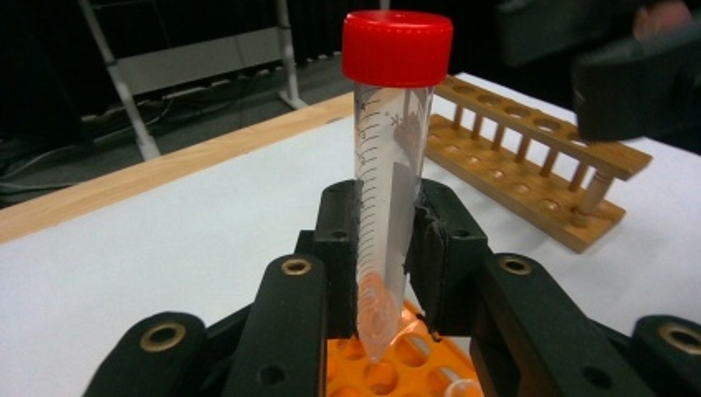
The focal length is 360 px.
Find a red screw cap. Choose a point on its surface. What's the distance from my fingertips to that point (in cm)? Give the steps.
Where the fingertips would meet: pixel (381, 223), depth ≈ 11.4 cm
Red screw cap: pixel (395, 40), depth ≈ 6.3 cm
Forward = object depth − fingertip depth = 6.3 − 11.4 = -5.1 cm
Right of the fingertips ≈ -0.2 cm
Down from the fingertips ≈ -3.6 cm
Distance = √(forward² + right² + down²) = √((-5.1)² + (-0.2)² + (-3.6)²) = 6.2 cm
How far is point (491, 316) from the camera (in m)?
0.07
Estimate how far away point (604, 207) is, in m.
0.32
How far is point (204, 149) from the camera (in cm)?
48.2
